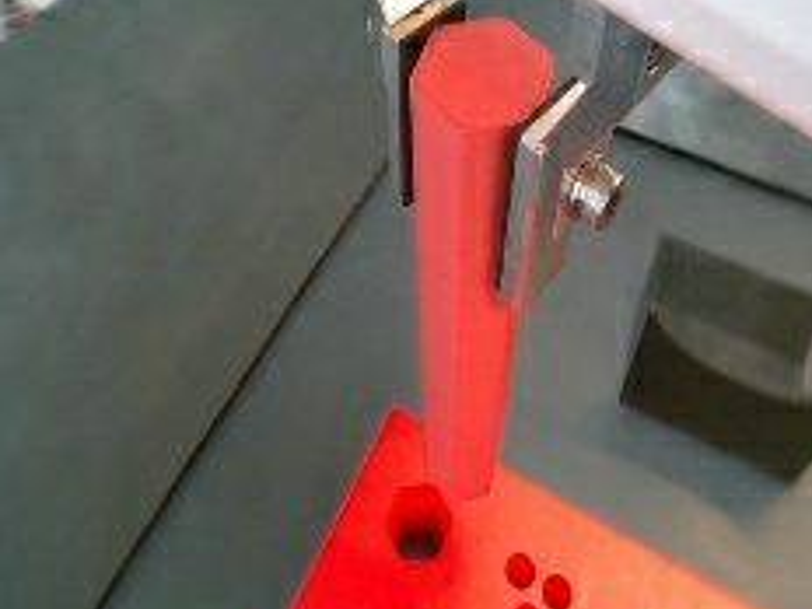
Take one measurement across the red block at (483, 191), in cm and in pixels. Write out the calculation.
Actual size ≈ 15.3 cm
Edges: (483, 22), (483, 491)
Size in the image = 491 - 22 = 469 px
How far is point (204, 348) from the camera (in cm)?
37.4
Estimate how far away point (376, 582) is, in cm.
28.2
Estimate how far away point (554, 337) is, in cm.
42.1
